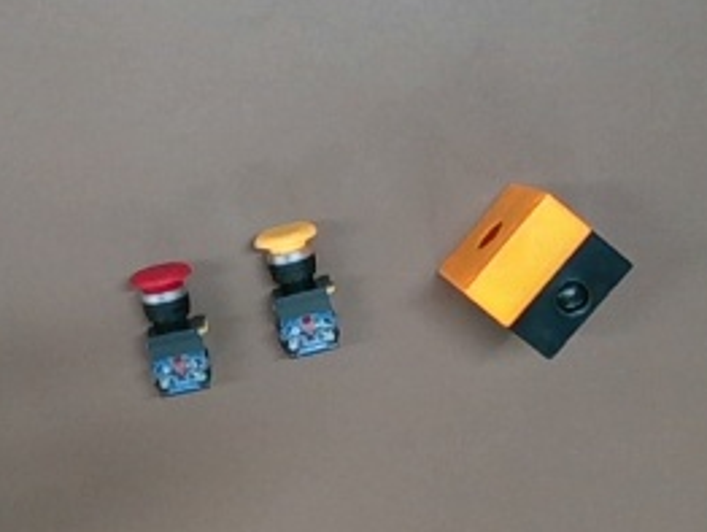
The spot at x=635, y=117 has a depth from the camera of 669 mm.
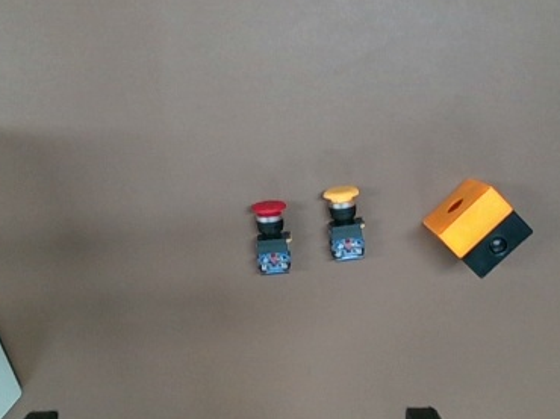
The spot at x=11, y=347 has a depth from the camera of 691 mm.
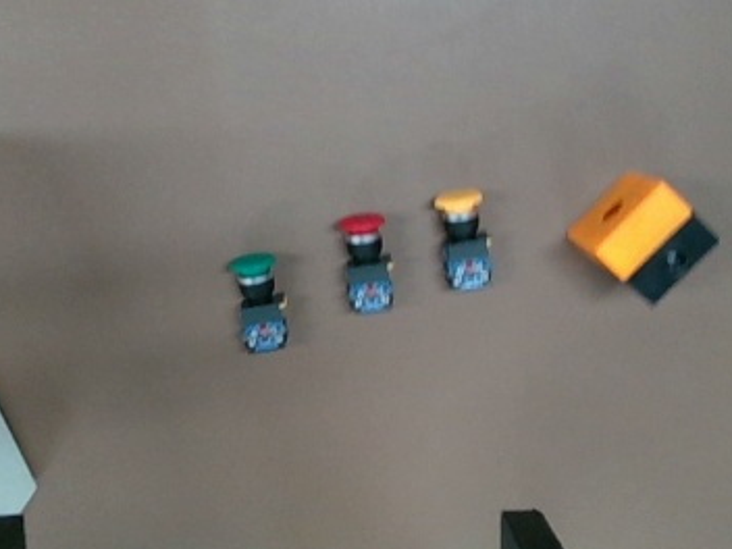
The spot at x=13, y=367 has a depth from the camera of 689 mm.
